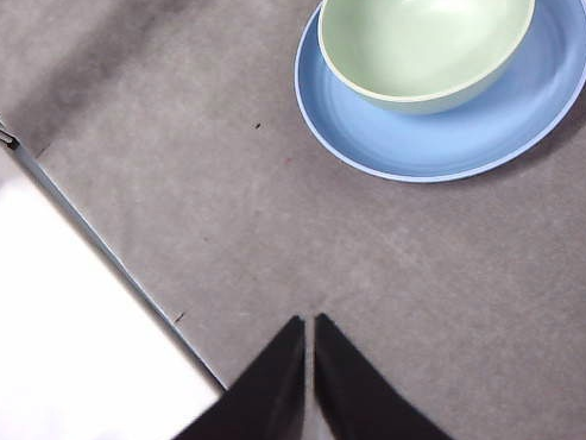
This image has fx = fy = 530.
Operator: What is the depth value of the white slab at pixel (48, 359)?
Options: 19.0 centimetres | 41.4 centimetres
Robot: 41.4 centimetres
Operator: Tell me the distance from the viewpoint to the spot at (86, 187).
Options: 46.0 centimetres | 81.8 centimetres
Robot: 46.0 centimetres
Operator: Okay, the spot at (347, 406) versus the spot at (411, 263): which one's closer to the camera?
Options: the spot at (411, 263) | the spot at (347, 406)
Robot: the spot at (347, 406)
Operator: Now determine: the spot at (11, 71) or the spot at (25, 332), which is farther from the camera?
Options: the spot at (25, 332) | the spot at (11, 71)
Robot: the spot at (11, 71)
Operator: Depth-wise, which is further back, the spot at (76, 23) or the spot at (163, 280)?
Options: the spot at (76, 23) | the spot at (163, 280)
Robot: the spot at (76, 23)
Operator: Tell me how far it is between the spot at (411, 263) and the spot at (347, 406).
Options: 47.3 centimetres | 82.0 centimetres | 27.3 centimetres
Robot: 27.3 centimetres
